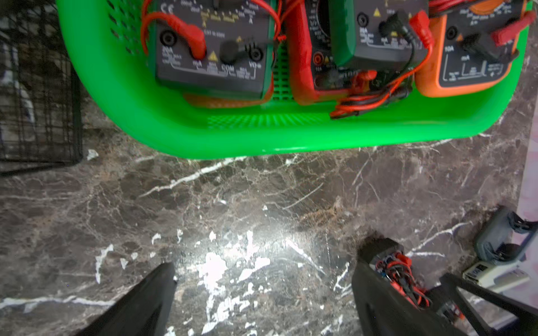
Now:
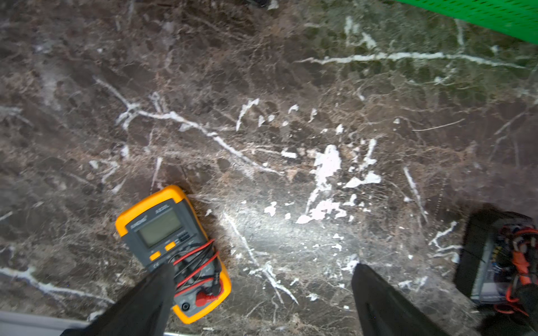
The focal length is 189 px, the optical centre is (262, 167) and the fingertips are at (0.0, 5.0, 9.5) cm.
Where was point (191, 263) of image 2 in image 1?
out of view
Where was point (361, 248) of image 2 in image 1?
[275, 323]
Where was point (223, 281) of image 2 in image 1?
out of view
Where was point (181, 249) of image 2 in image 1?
out of view
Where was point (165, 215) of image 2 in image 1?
out of view
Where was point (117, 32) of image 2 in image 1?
out of view
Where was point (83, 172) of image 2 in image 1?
out of view
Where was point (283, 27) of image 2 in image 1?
[113, 171]
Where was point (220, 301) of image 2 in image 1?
out of view
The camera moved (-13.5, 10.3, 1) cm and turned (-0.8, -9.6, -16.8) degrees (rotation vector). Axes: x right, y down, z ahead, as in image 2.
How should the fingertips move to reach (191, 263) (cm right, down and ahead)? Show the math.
Match in image 1: out of view, so can't triangulate
Estimated depth: about 20.4 cm
Right of the camera: about -7.7 cm
Down from the camera: about 9.7 cm
Offset = (right, down, depth) - fingertips = (-7.7, 9.7, 20.4) - (0.0, 5.0, 9.5) = (-7.7, 4.7, 10.9) cm
If I closed now, would that point be between the fingertips? no
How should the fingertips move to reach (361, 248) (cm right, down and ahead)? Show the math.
Match in image 1: (275, 323)
Lens distortion: small
Corrected for the turn = (275, 323) rotated by (0.8, 9.6, 16.8) degrees = (261, 321)
Disparity in x = 261 - 361 = -100 px
Pixels from centre = 261 - 262 = -1 px
Depth = (focal length * move right - pixels from centre * move ahead) / disparity = (189 * (-13.5) - (-1) * 1) / (-100) = (-2551.5 - (-1)) / (-100) = -2550.5 / (-100) = 25.5 cm
Right of the camera: about 13.3 cm
Down from the camera: about 10.3 cm
Offset = (right, down, depth) - fingertips = (13.3, 10.3, 25.5) - (0.0, 5.0, 9.5) = (13.3, 5.3, 16.0) cm
If I closed now, would that point be between the fingertips? no
